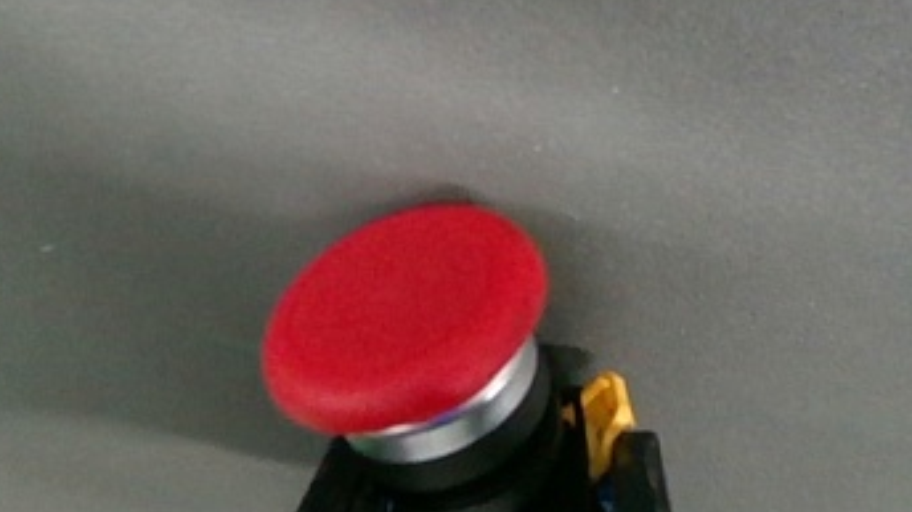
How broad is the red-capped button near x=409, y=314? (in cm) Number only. 3.6
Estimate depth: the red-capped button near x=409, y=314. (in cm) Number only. 12.9
